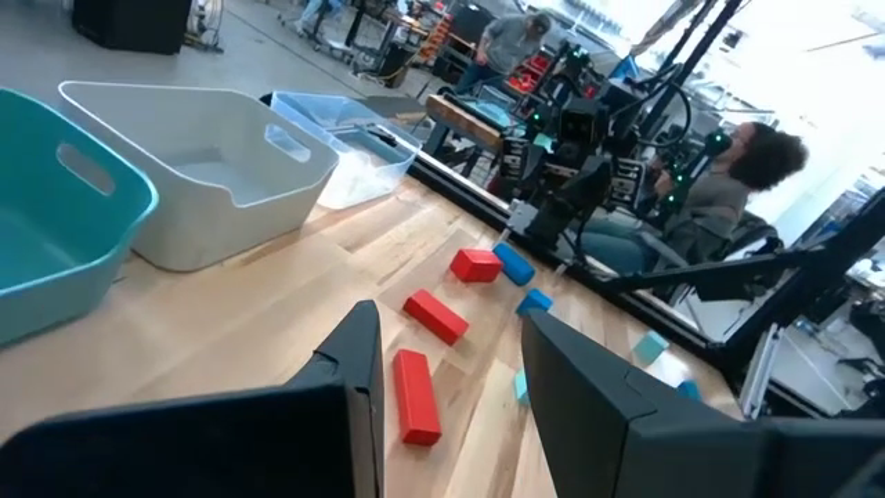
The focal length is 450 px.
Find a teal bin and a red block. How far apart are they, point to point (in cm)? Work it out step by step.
Teal bin: pixel (78, 201), depth ≈ 27.4 cm
Red block: pixel (416, 403), depth ≈ 31.3 cm
Offset across the image ≈ 24.9 cm
Depth offset = 31.3 − 27.4 = 3.9 cm
Distance = √(offset across the image² + depth offset²) = √(24.9² + 3.9²) = 25.2 cm
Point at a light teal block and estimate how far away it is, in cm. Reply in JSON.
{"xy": [653, 345], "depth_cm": 61.1}
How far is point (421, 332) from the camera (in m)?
0.41
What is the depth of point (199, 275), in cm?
32.9
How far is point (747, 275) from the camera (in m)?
0.67
